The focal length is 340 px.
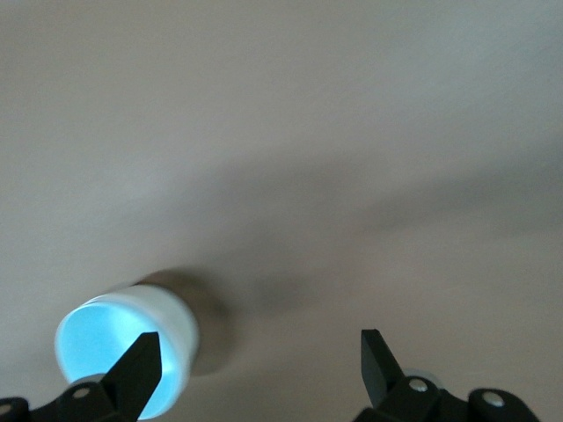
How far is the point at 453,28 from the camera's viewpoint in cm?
23.1

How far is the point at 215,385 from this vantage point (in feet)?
1.166

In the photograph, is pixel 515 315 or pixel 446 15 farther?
pixel 515 315

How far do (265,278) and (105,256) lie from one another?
170 millimetres

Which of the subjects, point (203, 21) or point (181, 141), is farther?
point (181, 141)

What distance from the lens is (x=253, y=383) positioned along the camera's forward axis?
344 millimetres

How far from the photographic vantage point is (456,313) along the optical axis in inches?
10.95

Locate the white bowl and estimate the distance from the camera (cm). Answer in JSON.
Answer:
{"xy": [184, 327], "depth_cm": 31.4}

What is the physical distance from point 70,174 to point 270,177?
0.203 meters

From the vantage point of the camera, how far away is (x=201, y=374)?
1.168ft

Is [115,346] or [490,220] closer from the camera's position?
[490,220]

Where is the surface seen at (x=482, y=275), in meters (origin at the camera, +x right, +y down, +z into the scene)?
(0.156, 0.050, 0.266)

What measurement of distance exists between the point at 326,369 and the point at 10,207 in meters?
0.367

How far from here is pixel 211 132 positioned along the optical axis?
29.0cm

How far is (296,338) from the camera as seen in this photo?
0.320 m

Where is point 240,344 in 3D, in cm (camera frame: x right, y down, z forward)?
(-4.3, 13.1, 33.6)

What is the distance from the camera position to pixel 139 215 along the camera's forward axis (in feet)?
1.067

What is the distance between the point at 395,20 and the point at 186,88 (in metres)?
0.170
